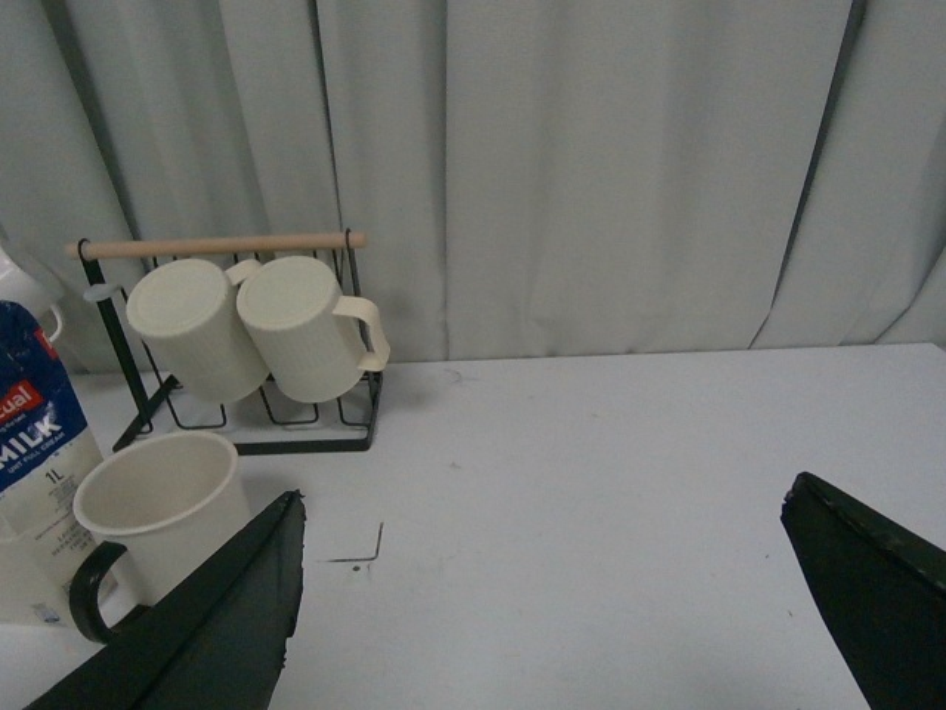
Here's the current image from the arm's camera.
How far does the hand have to reach forward to get level with the cup at 300,321, in cm? Leave out the unit. -> 29.8
How far left/right must the TCP travel to sit in line with the cup at 300,321, in cm? -> left: 13.1
